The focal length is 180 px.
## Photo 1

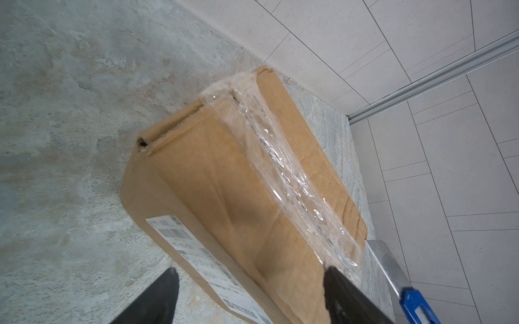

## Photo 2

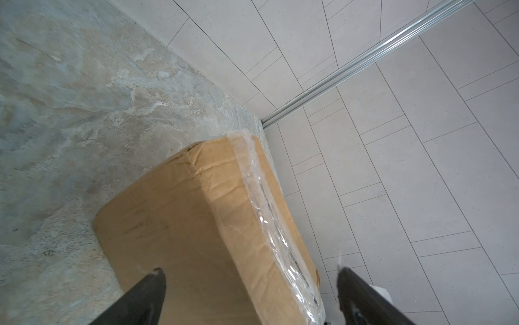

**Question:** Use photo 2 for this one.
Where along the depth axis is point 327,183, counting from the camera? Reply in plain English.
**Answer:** The camera depth at point 327,183 is 0.658 metres.

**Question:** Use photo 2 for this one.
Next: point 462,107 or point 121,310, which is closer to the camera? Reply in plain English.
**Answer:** Looking at point 462,107 and point 121,310, what sits nearer the lens is point 121,310.

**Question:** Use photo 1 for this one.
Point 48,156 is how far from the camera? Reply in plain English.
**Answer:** The range from the camera to point 48,156 is 0.172 metres.

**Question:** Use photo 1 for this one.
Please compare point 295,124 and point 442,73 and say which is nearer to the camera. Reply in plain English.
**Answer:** Checking point 295,124 against point 442,73, the one with less depth is point 295,124.

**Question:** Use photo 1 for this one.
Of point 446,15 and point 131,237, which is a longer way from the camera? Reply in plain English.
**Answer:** For point 446,15 versus point 131,237, the deeper object is point 446,15.

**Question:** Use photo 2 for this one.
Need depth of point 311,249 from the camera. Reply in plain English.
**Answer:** The picture puts point 311,249 at a depth of 0.658 metres.

